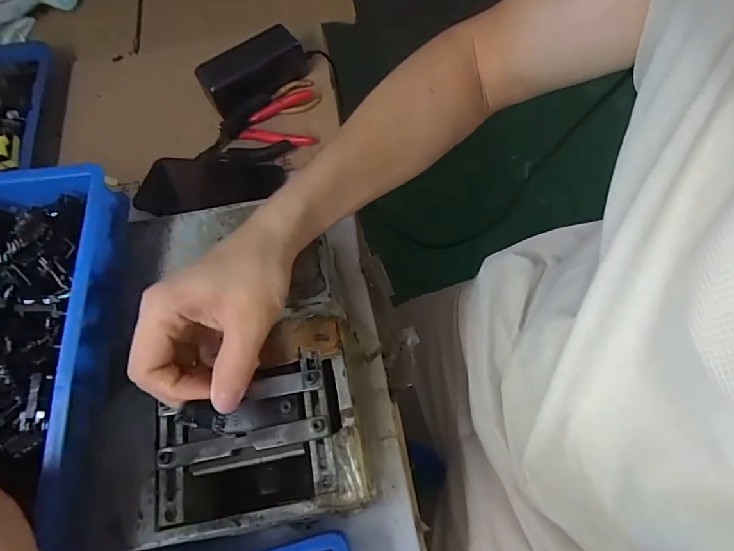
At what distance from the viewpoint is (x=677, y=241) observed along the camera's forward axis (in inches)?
9.59

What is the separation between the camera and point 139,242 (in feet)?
1.22

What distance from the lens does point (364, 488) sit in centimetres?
30.8

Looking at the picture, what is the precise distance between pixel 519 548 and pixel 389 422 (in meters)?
0.18

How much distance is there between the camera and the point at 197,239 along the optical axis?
14.74 inches

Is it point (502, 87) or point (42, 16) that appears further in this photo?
point (42, 16)

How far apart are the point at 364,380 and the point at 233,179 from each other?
0.951 ft

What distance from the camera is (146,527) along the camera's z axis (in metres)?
0.30

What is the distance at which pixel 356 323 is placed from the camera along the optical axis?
0.45m

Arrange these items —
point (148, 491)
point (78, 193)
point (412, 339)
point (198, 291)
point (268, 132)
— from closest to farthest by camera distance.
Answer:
point (198, 291)
point (148, 491)
point (78, 193)
point (412, 339)
point (268, 132)

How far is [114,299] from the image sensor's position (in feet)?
1.11

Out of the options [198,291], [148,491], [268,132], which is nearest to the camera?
[198,291]

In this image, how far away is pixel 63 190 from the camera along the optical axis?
13.75 inches

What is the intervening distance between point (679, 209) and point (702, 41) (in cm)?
8.1

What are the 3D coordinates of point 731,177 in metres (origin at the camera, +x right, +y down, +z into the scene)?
(0.170, -0.046, 0.211)

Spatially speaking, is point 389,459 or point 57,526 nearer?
point 57,526

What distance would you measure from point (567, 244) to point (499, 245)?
5.95 inches

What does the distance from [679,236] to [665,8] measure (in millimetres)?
118

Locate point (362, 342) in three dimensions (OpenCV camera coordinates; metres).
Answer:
(-0.005, 0.064, 0.430)

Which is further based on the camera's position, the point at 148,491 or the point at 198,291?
the point at 148,491

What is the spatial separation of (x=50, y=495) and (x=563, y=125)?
0.53m

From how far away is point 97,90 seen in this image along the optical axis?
0.60 metres

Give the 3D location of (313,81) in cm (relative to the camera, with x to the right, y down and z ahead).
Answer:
(-7.0, -25.4, 59.4)
